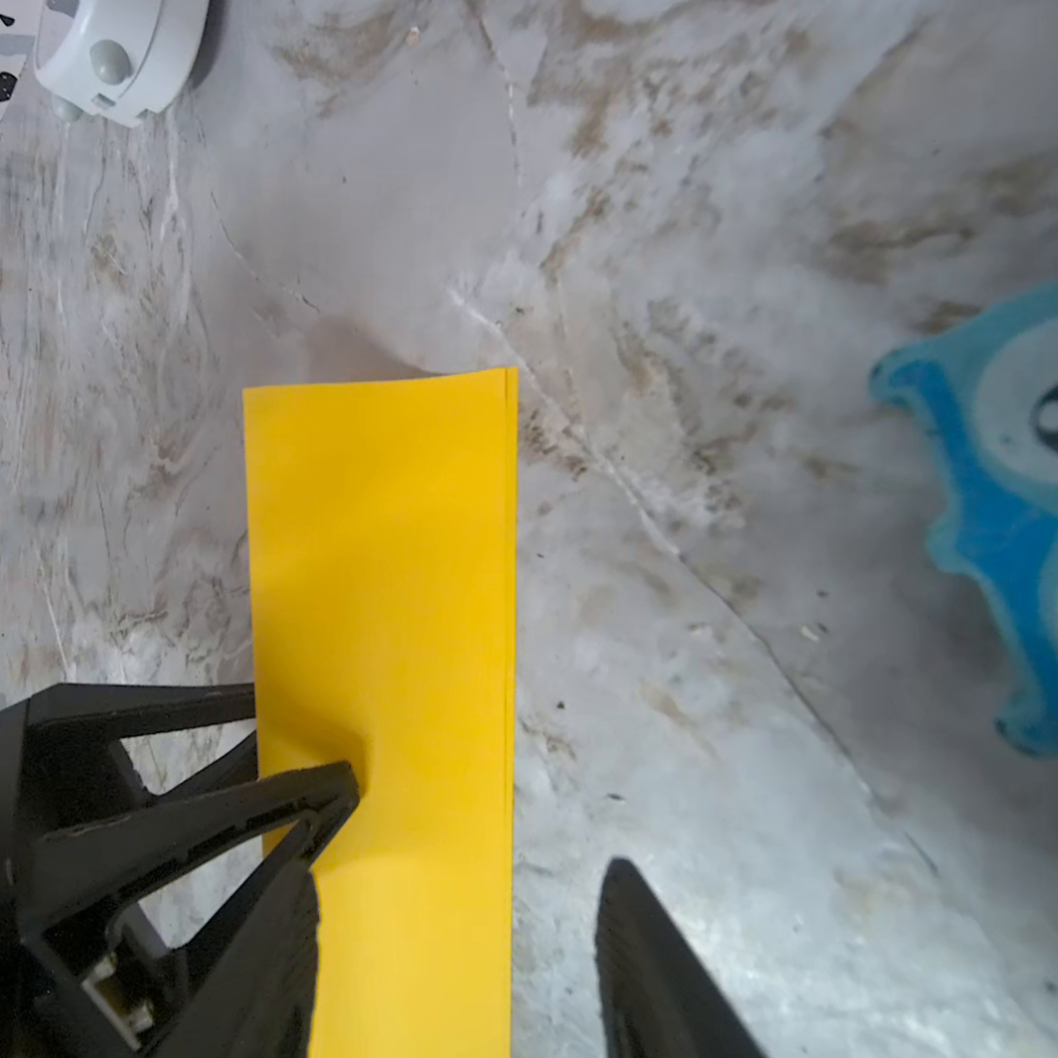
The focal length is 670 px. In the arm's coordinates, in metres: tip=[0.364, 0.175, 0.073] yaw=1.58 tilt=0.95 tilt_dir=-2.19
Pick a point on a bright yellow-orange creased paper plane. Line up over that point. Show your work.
Bright yellow-orange creased paper plane: at (381, 468)
Spot straight below the gripper: (661, 794)
Gap right in the picture ≈ -0.072 m
Gap up in the picture ≈ 0.064 m
Picture right, in the arm's axes = (cos(yaw), sin(yaw)) = (cos(1.58), sin(1.58)) = (-0.009, 1.000)
Picture up, in the arm's axes = (-sin(yaw), cos(yaw)) = (-1.000, -0.009)
Move = gap right × picture right + gap up × picture up = -0.072 × (-0.009, 1.000) + 0.064 × (-1.000, -0.009) = (-0.063, -0.073) m
New position = tip + move = (0.364, 0.175) + (-0.063, -0.073) = (0.301, 0.102) m
Length of the move = √((-0.063)² + (-0.073)²) = 0.096 m
Already lined up (within 0.02 m)? 0.096 ≥ 0.02, so no
